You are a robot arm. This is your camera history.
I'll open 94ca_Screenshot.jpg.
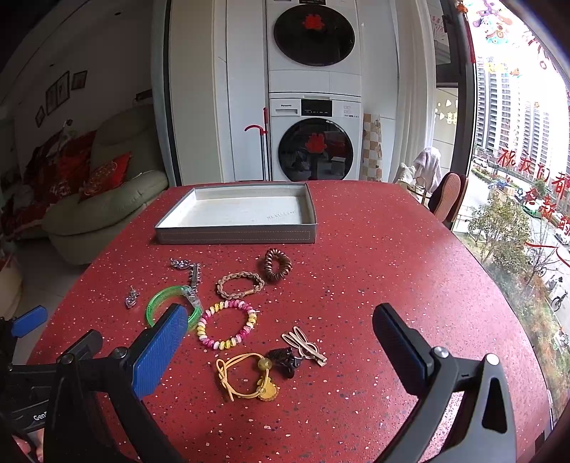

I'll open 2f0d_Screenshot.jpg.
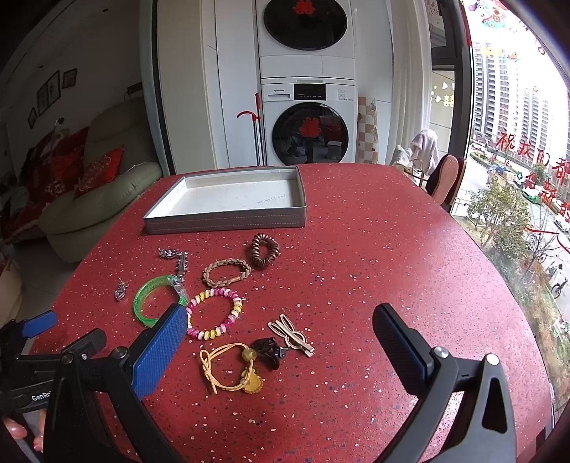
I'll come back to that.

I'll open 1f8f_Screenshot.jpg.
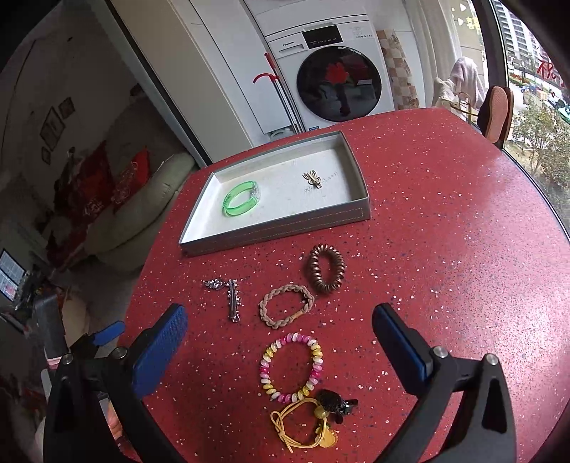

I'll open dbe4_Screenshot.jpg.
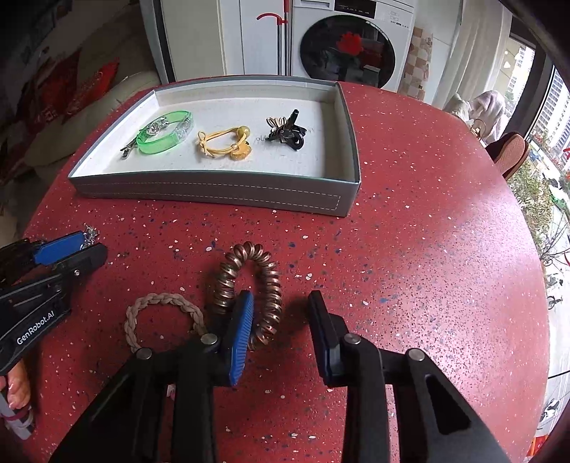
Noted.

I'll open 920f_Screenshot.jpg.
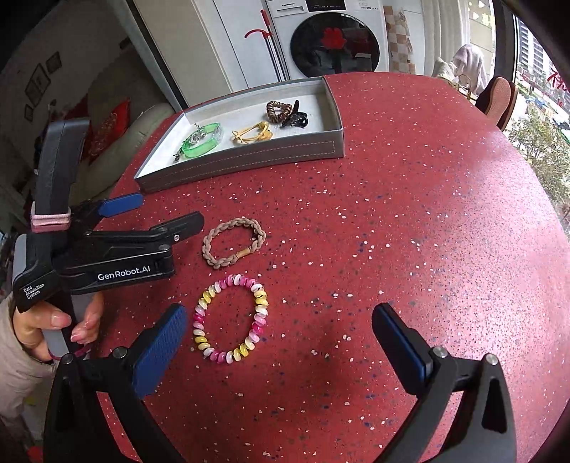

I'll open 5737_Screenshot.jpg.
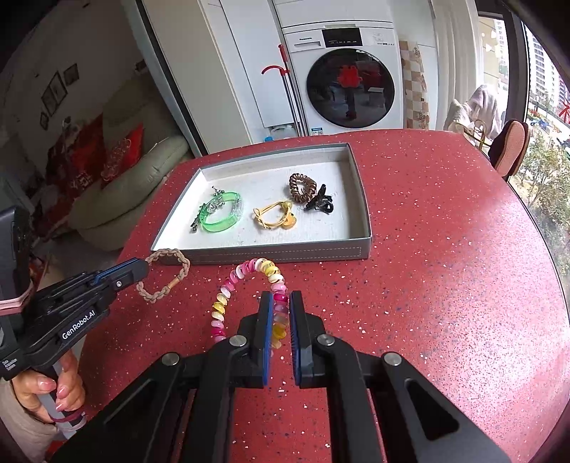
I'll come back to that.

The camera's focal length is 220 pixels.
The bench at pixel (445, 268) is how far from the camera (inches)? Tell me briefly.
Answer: I'd estimate 7.6 inches.
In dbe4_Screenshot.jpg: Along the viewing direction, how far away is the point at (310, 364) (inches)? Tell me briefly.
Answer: I'd say 4.4 inches.
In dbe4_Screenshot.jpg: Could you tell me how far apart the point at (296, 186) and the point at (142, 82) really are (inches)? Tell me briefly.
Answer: I get 41.7 inches.
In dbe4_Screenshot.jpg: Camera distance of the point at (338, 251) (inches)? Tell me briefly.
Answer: I'd say 5.8 inches.
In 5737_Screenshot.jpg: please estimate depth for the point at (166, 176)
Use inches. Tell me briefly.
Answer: About 35.3 inches from the camera.
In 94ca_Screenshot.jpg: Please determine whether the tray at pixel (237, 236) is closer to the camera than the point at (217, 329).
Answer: no
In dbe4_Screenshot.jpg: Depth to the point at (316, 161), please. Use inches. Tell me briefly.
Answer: It's about 7.3 inches away.
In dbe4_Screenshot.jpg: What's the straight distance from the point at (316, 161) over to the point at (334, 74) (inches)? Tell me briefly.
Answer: Somewhere around 43.1 inches.
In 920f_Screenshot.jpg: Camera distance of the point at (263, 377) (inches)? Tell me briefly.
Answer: The point at (263, 377) sits about 5.3 inches away.
